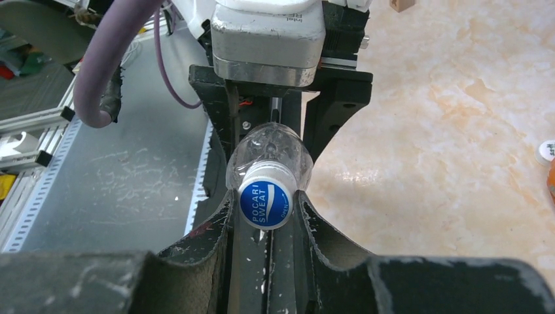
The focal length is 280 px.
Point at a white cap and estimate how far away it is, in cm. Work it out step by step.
Location: (268, 186)
Endpoints: (260, 228), (273, 161)
Apparent span = √((273 - 260)² + (228 - 161)²) = 68 px
Physical span ≈ 3.5 cm
Distance = focal length · physical span / apparent span = 280 · 3.5 / 68 = 14.4 cm
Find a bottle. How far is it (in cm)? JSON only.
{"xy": [270, 165], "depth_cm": 14.9}
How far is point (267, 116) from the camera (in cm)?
46.3
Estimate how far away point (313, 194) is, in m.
0.38
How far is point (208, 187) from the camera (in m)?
0.43
